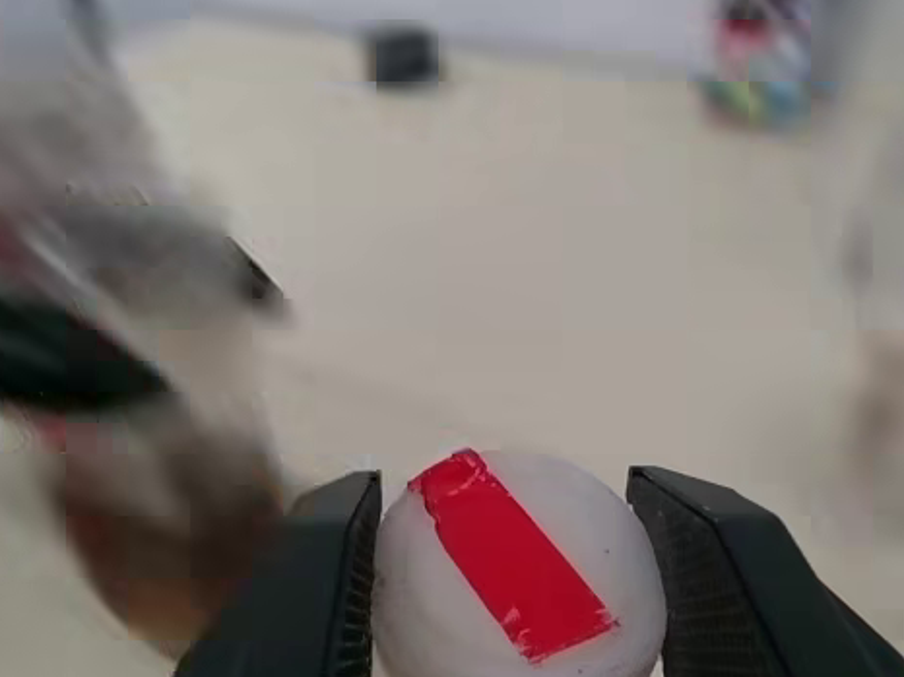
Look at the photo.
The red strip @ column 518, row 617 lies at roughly 8 centimetres from the camera.
